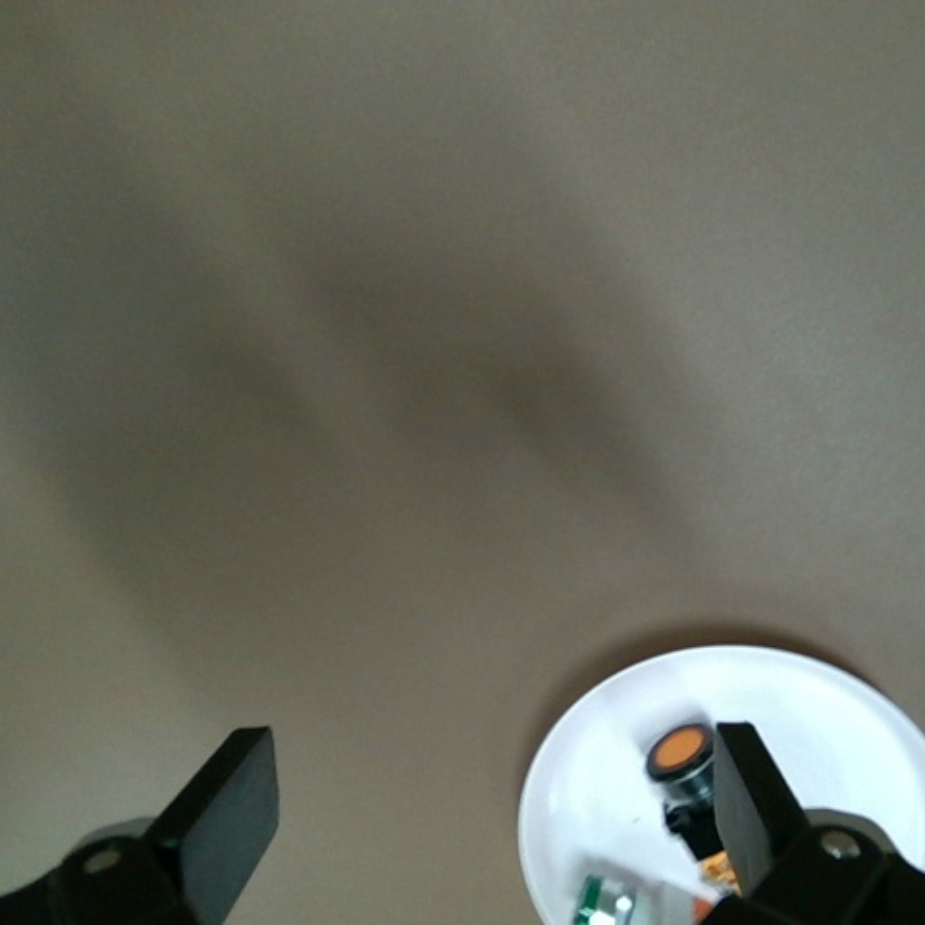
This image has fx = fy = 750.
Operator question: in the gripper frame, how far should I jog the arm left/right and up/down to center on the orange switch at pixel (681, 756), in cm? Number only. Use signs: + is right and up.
[6.8, -7.5]
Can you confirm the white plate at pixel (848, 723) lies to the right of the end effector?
yes
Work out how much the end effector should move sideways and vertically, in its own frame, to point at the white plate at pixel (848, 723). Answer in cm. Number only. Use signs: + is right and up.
[13.9, -6.4]
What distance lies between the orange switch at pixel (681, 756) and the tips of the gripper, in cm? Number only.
16.6
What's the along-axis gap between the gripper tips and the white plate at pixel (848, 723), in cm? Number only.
13.6
